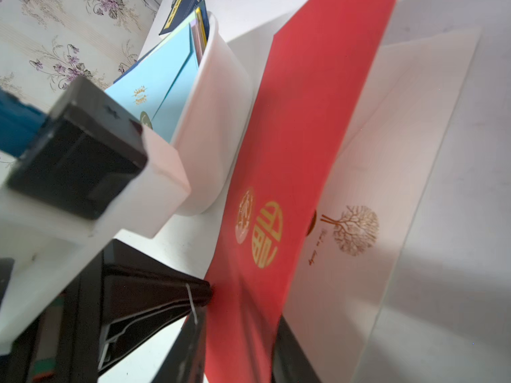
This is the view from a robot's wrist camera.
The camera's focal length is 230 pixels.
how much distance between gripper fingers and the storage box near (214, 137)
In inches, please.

4.7 inches.

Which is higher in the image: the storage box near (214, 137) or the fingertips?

The storage box near (214, 137).

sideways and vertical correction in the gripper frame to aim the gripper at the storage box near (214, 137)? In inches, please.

0.5 inches to the left; 1.8 inches up.

